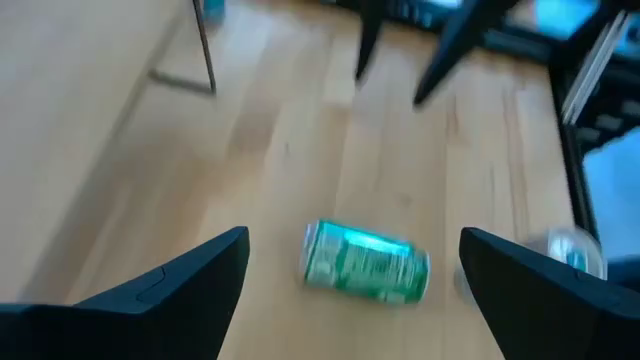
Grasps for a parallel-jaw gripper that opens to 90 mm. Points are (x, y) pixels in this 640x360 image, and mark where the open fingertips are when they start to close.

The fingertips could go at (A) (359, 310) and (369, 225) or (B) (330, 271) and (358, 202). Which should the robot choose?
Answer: A

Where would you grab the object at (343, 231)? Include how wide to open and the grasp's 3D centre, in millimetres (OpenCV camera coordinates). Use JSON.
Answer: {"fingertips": [[360, 304], [370, 230]], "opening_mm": 75, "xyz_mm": [43, 82, 321]}

